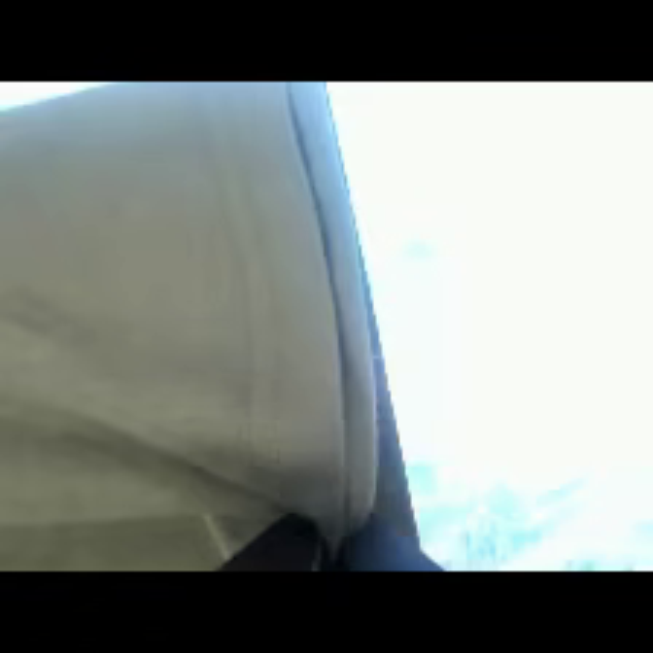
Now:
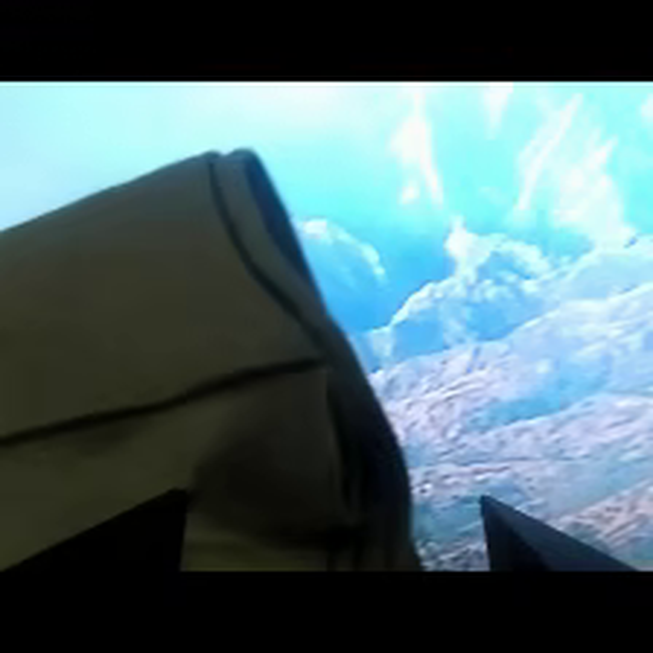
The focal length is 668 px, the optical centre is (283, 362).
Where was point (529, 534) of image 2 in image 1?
on the gripper
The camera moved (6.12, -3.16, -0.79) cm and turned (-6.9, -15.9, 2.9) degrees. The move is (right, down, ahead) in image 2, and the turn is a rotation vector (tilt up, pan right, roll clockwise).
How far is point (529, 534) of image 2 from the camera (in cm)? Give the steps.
Match in image 1: it moves with the camera, so can't triangulate
Depth ≈ 13.2 cm
